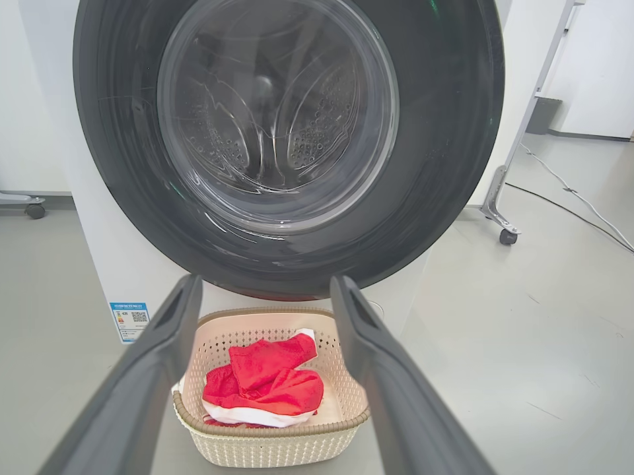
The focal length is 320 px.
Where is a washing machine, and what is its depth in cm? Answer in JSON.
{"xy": [276, 124], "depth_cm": 47.1}
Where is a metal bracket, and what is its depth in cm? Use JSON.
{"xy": [491, 212], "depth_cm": 119.1}
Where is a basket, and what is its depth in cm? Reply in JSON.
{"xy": [241, 447], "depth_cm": 41.7}
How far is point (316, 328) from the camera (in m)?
0.587
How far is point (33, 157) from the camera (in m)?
1.086
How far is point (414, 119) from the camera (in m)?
0.364
